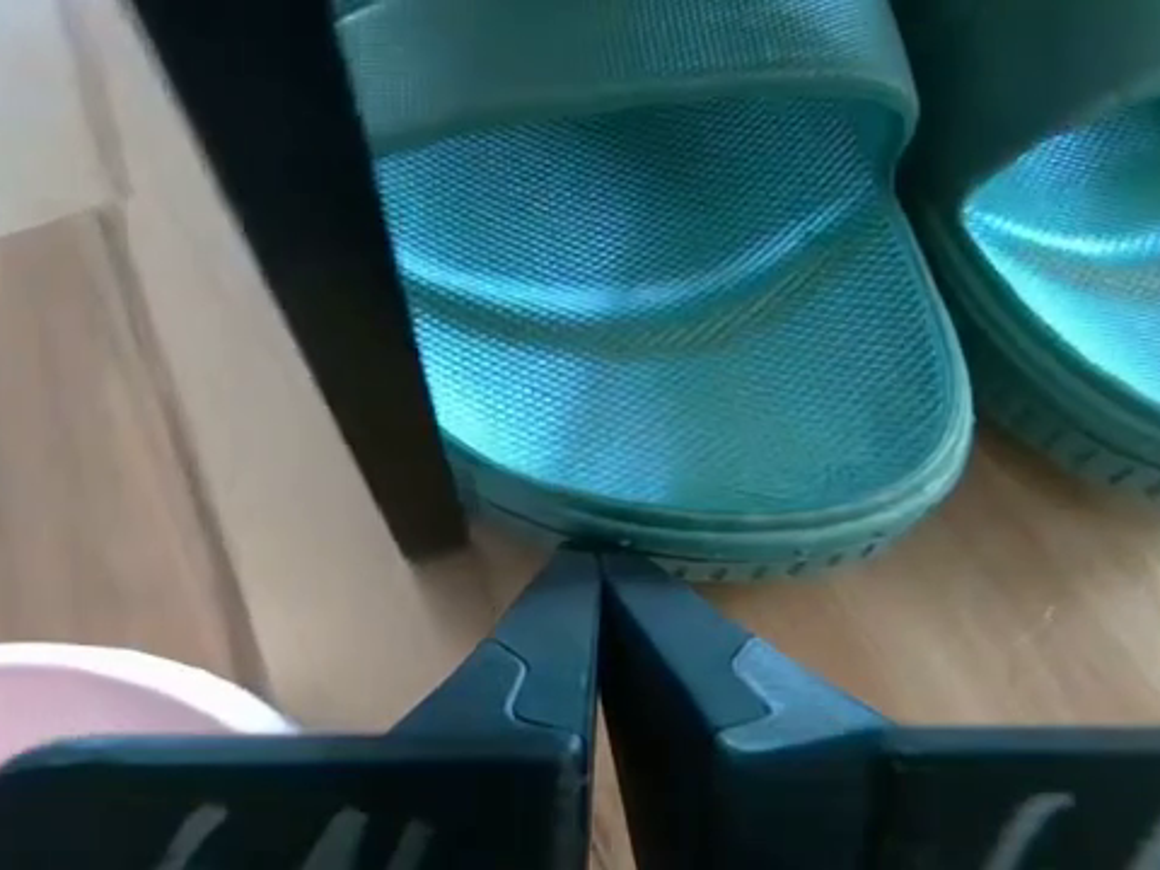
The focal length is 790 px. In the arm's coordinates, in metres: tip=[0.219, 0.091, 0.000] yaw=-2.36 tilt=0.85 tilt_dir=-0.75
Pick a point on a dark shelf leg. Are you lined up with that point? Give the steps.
Dark shelf leg: at (322, 315)
Where the gripper would land if lowered vertically: (600, 613)
Offset right in the image ≈ -0.025 m
Offset up in the image ≈ 0.007 m
Image right, in the arm's axes = (cos(yaw), sin(yaw)) = (cos(-2.36), sin(-2.36)) = (-0.710, -0.704)
Image up, in the arm's axes = (-sin(yaw), cos(yaw)) = (0.704, -0.710)
Move = offset right * image right + offset up * image up = -0.025 * (-0.710, -0.704) + 0.007 * (0.704, -0.710) = (0.023, 0.013) m
New position = tip + move = (0.219, 0.091) + (0.023, 0.013) = (0.242, 0.104) m
Length of the move = sqrt(0.023^2 + 0.013^2) = 0.026 m
Lined up (within 0.02 m)? 0.026 >= 0.02, so no
